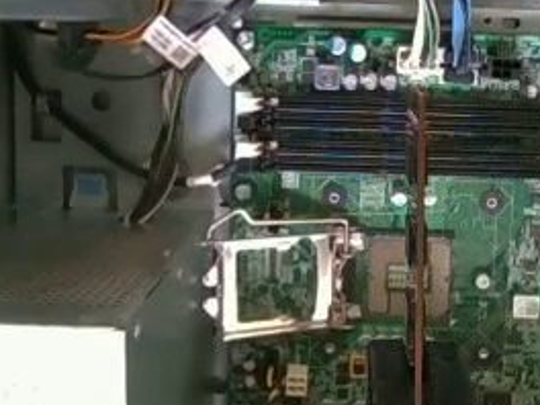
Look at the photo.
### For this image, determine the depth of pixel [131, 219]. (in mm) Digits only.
386

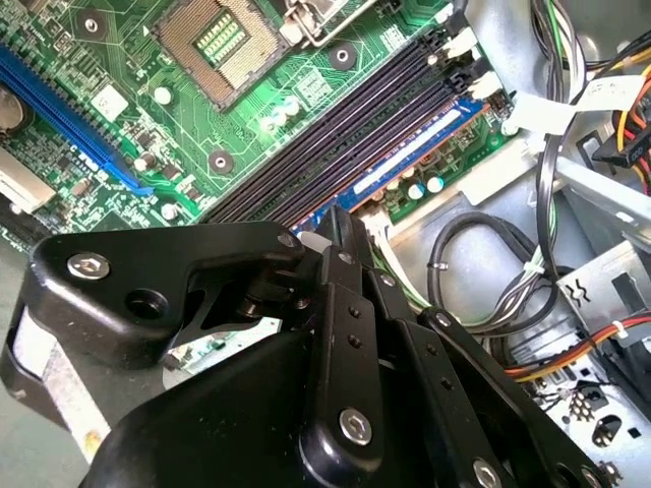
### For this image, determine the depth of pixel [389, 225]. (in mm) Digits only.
188

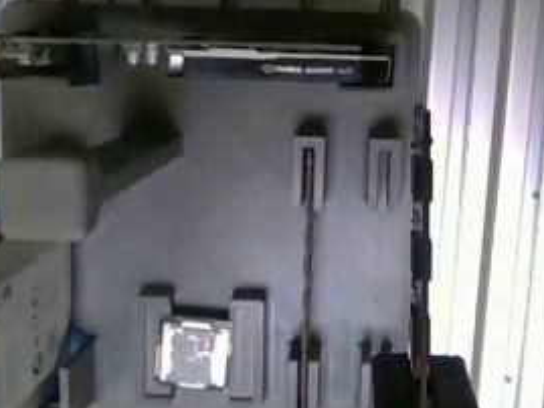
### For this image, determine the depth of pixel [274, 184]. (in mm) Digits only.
399

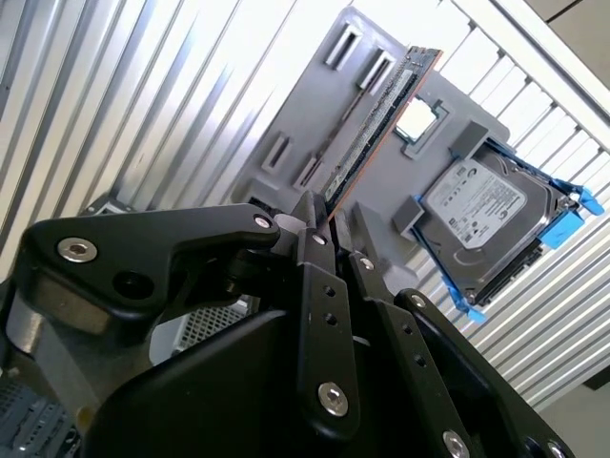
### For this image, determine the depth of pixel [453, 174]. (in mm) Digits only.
365

